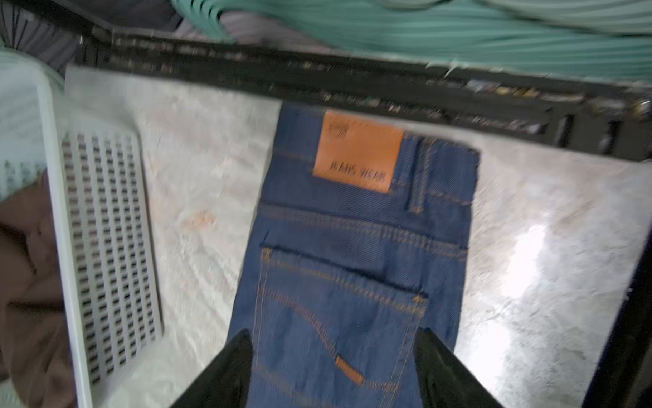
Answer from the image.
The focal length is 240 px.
Query: Which is the more faraway one, point (448, 220) or point (213, 119)? Reply in plain English.
Result: It's point (213, 119).
Query: how much deeper in the frame is point (267, 61) than point (572, 244)
Measure in m. Reply in plain English.
Result: Around 0.080 meters, I think.
Query: Does the camera see point (219, 345) from a shorter distance than point (358, 316)? Yes or no?
Result: no
Query: Quick one: depth of point (281, 64)? Measure in m. Reply in plain English.
Result: Somewhere near 0.266 meters.
